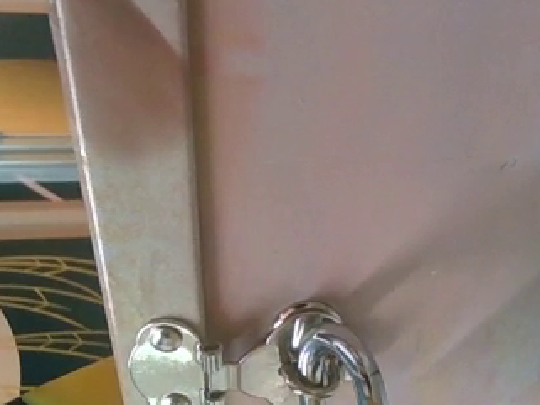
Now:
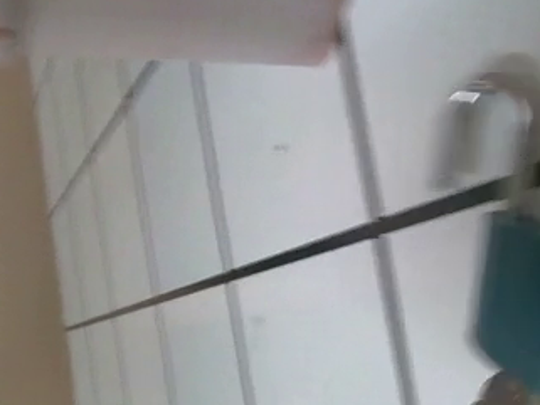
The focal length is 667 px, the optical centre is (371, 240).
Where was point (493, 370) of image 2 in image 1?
out of view
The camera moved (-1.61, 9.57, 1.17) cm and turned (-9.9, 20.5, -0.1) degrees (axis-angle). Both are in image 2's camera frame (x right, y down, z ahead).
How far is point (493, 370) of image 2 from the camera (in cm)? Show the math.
Same point in image 1: out of view, so can't triangulate
Depth ≈ 12.8 cm
